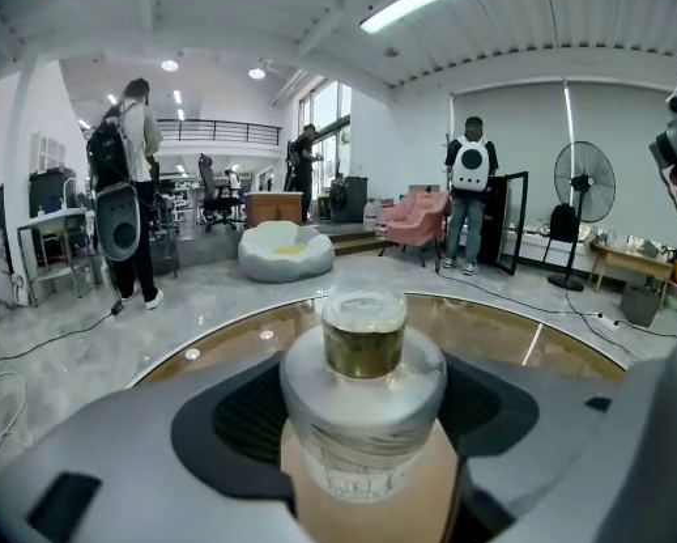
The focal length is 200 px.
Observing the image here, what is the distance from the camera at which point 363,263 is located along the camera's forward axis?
7.105 ft

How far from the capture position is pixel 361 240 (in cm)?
294.9

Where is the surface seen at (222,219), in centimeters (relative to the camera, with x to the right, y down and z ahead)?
(-176.4, -76.2, 275.6)

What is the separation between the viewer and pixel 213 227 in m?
2.98

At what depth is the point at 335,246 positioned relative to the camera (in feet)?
8.28

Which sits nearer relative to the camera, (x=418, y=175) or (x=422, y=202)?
(x=422, y=202)

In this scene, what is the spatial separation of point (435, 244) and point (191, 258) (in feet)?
10.00

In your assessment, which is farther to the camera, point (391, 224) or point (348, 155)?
point (348, 155)

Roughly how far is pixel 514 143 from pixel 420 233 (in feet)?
7.00

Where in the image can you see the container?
[365,378]

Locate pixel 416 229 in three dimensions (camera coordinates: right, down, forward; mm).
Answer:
(828, -445, 1976)

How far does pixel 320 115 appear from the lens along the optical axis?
4971 millimetres

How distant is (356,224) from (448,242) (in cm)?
197.5

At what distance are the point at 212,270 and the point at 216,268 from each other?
49 mm

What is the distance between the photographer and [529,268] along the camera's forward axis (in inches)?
71.52

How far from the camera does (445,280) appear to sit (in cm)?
163.5

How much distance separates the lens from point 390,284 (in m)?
1.59

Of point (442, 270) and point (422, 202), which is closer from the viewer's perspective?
point (442, 270)
